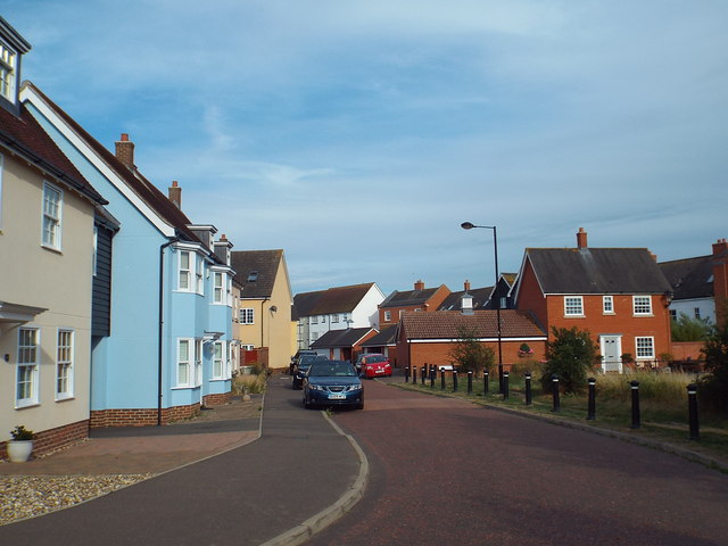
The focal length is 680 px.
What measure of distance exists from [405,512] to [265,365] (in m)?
40.5

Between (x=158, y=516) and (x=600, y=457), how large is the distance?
295 inches

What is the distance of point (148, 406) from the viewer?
63.2 ft

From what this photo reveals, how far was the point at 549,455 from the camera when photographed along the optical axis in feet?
39.1

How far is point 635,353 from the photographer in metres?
47.5

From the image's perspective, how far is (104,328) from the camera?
18891mm

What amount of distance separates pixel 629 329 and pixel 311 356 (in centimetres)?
2351

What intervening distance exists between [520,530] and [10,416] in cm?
923

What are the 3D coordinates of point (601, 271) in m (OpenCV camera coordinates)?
(17.13, -0.12, 49.44)

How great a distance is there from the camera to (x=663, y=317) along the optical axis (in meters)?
48.2

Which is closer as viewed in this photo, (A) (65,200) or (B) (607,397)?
(A) (65,200)

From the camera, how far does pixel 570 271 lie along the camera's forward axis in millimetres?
49062

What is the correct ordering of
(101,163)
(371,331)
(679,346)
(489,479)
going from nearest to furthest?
(489,479) < (101,163) < (679,346) < (371,331)

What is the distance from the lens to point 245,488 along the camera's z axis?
9008 millimetres

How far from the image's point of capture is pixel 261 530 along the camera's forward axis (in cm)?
691

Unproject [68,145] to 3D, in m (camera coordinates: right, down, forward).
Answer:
(-8.31, -3.60, 19.27)

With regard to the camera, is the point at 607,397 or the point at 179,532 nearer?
the point at 179,532

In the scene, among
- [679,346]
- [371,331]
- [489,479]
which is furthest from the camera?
[371,331]

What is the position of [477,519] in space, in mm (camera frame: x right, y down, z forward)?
(1239, 2696, 7492)

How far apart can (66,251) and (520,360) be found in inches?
1451

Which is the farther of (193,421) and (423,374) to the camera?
(423,374)

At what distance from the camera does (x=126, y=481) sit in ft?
31.8

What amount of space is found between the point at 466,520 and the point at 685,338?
47.9 metres
